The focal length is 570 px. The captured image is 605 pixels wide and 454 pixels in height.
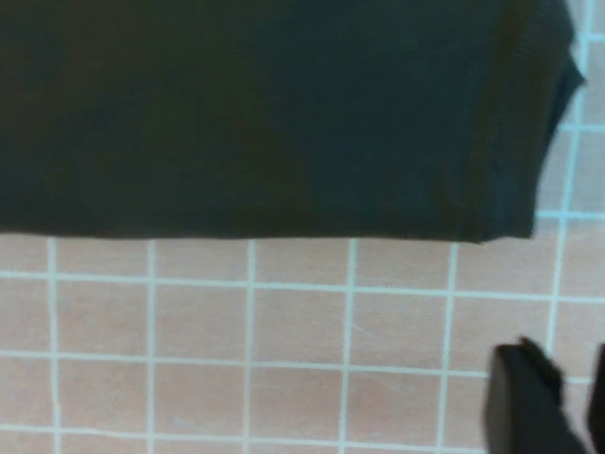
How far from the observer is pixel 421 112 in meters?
0.246

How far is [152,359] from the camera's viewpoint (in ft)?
0.917

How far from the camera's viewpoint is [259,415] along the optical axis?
0.911 feet

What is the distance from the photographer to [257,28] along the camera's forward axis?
250 mm

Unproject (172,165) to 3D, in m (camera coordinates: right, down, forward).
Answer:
(-0.058, -0.028, 0.264)

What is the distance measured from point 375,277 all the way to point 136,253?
11.2 centimetres

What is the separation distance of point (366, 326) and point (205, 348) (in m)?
0.078

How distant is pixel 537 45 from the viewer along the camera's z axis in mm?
234

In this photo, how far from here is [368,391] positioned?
0.270m

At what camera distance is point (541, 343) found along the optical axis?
0.258 meters

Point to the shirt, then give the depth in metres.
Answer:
(217, 114), 0.257 metres

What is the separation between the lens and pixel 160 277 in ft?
0.900

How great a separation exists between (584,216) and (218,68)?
175 mm

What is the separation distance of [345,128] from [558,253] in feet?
0.368

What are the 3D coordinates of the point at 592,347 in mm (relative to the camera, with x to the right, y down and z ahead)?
(135, 56, 256)
